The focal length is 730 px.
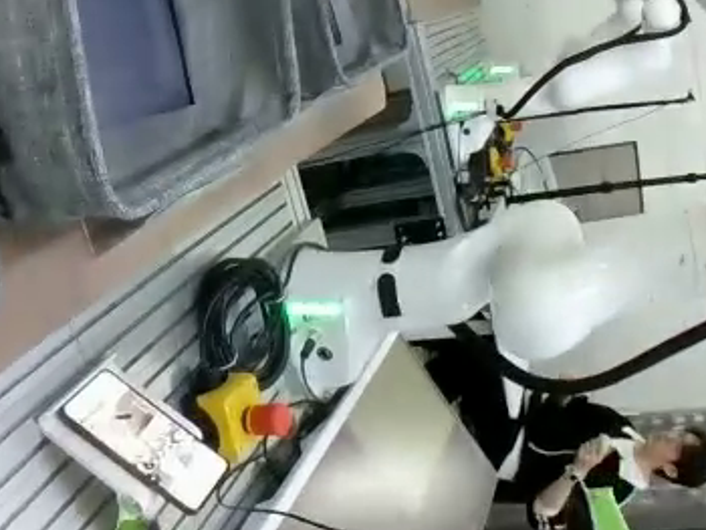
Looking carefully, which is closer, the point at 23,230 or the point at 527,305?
the point at 23,230

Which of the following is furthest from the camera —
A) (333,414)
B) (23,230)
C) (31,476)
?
(333,414)

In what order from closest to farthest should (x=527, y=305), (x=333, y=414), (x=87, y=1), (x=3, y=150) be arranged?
(x=3, y=150), (x=87, y=1), (x=527, y=305), (x=333, y=414)

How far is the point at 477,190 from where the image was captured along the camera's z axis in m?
2.108

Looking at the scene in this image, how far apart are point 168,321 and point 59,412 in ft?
0.657

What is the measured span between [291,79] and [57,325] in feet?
0.933

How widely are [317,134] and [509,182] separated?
1.666 metres

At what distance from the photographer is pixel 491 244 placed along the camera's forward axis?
0.901 meters

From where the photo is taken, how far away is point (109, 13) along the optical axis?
19.54 inches

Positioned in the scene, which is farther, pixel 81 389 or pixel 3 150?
pixel 81 389

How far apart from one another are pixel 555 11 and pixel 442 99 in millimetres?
1485

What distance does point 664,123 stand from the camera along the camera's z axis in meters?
2.932

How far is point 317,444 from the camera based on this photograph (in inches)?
36.45

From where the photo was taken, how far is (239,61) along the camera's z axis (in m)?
0.597

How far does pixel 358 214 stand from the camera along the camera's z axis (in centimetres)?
231.1

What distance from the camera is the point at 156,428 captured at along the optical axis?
0.620 m

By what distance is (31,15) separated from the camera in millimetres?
318

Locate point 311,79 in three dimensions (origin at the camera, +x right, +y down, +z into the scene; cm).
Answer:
(-3.9, -18.0, 69.3)

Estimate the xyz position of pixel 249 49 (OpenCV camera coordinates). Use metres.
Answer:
(-0.086, -0.182, 0.595)

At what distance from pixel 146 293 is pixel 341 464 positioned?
1.260 ft

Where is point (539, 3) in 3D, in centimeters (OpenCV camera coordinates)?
(83.4, -118.4, 308.3)

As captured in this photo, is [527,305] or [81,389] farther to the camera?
[527,305]

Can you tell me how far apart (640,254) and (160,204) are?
0.558m
